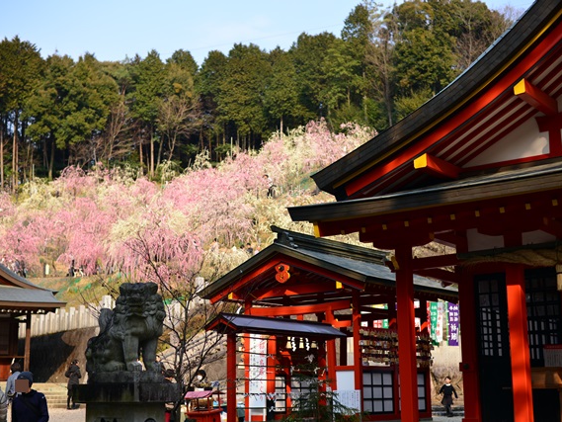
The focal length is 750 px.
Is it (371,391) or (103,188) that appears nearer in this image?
(371,391)

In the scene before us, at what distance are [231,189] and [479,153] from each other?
115ft

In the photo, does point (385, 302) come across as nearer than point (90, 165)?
Yes

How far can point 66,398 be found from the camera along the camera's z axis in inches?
1039

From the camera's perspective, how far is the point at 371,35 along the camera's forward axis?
207ft

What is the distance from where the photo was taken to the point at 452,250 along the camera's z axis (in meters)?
24.9

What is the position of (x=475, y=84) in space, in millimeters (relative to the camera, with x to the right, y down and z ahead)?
(2524, -1640, 9716)

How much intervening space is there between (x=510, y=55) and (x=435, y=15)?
49.5m

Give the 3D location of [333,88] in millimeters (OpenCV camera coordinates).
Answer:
(4473, -10470, 63850)

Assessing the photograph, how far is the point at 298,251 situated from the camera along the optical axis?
622 inches

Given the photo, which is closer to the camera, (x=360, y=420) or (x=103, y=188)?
(x=360, y=420)

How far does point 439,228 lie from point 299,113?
57.5m

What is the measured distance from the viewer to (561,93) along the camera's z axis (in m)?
9.79

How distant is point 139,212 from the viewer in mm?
44512

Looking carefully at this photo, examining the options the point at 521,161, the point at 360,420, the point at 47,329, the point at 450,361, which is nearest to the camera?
the point at 521,161

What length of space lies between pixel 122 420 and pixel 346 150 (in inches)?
1675

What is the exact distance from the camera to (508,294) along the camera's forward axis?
9.31m

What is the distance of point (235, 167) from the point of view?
51.9 m

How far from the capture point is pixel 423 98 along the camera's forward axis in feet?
170

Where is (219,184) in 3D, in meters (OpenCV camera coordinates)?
(-3.78, -1.65, 45.98)

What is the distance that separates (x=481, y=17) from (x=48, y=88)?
35.8 m

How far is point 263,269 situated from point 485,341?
249 inches

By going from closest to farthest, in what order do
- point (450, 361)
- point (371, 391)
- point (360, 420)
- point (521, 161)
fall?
point (521, 161)
point (360, 420)
point (371, 391)
point (450, 361)
